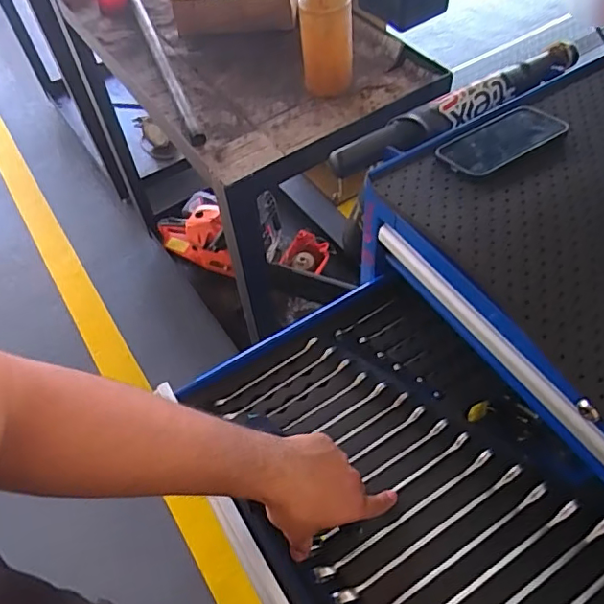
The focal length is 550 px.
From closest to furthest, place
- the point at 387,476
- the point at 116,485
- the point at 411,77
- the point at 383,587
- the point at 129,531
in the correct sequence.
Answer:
1. the point at 116,485
2. the point at 383,587
3. the point at 387,476
4. the point at 411,77
5. the point at 129,531

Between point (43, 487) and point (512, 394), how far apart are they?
517 mm

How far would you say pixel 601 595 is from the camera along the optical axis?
51.7cm

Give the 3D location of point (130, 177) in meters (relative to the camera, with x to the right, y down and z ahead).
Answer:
(-0.594, -0.431, 1.903)

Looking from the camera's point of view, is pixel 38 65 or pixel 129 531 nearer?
pixel 129 531

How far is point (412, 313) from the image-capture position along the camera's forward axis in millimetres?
713

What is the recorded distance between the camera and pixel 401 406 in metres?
0.637

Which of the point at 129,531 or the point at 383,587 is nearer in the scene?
the point at 383,587

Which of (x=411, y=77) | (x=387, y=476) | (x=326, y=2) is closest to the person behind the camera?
(x=387, y=476)

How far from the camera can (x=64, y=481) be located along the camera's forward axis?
37.5 cm

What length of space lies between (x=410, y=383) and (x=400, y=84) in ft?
1.929

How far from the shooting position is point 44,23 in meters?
1.494

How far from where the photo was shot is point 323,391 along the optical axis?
2.164 ft

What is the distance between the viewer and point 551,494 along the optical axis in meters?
0.565

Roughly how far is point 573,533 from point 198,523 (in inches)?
37.66

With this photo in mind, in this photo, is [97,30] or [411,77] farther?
[97,30]

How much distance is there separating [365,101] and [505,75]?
0.844ft

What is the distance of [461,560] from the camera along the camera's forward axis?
54.4 centimetres

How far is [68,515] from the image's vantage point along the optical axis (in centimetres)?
124.8

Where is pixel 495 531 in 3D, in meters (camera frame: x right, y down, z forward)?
(0.196, 0.233, 0.558)

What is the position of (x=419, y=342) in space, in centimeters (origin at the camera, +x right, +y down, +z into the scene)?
(14.7, 5.1, 69.0)

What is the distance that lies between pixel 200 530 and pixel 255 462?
0.960 metres

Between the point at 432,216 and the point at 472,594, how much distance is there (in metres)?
0.375
